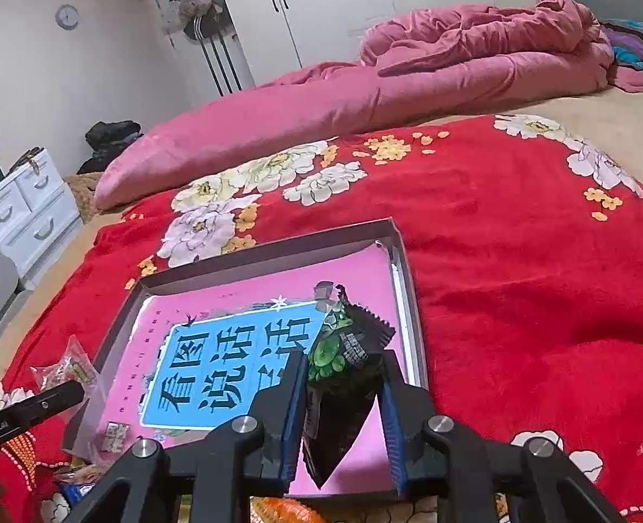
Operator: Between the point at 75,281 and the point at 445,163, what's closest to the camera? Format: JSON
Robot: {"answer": "point at 445,163"}
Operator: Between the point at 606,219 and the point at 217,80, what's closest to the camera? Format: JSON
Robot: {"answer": "point at 606,219"}
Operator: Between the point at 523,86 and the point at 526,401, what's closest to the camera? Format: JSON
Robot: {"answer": "point at 526,401"}
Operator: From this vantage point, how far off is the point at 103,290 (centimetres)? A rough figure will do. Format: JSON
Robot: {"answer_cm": 42}
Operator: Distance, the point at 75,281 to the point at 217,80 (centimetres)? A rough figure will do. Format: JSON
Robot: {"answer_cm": 309}
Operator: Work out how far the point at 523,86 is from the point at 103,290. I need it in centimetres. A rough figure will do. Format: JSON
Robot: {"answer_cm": 88}
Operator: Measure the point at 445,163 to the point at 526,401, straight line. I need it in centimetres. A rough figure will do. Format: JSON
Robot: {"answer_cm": 30}
